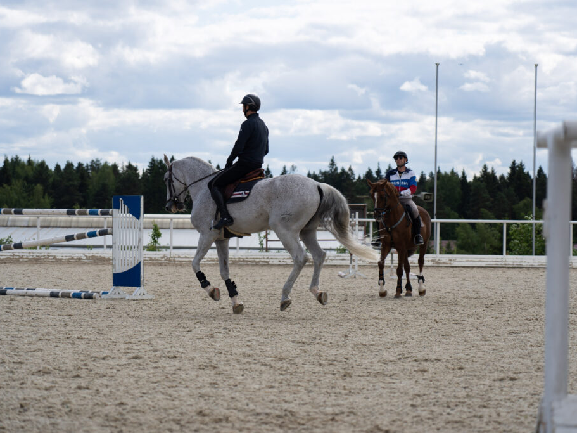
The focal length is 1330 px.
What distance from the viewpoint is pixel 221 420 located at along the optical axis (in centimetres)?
723

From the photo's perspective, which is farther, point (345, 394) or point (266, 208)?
point (266, 208)

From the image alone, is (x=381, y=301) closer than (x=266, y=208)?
No

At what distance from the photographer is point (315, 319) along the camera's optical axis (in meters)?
14.9

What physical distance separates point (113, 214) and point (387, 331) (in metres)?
6.17

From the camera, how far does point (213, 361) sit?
10.2m

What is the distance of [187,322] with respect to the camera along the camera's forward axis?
46.6 feet

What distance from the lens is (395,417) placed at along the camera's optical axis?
7351 mm

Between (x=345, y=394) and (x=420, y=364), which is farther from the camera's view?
(x=420, y=364)

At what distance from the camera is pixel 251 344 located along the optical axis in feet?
38.0

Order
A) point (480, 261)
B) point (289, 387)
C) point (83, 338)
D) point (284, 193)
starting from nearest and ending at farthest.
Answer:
point (289, 387)
point (83, 338)
point (284, 193)
point (480, 261)

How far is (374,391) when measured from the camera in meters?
8.44

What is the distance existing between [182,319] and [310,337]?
8.73 ft

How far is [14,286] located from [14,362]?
11.2 meters

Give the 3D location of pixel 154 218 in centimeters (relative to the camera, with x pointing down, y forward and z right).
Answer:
(8, 5357, -540)

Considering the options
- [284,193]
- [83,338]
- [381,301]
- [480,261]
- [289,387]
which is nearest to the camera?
[289,387]

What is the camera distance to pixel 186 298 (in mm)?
18877

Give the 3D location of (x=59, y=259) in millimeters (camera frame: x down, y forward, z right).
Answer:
(1100, 34038, -5838)

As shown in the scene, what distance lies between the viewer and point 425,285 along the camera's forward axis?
2343 cm

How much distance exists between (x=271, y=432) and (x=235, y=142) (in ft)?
29.4

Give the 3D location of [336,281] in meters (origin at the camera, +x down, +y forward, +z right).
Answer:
(1.19, 24.55, 0.87)

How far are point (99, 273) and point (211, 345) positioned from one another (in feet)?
51.9

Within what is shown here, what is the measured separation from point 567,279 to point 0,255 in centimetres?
3308
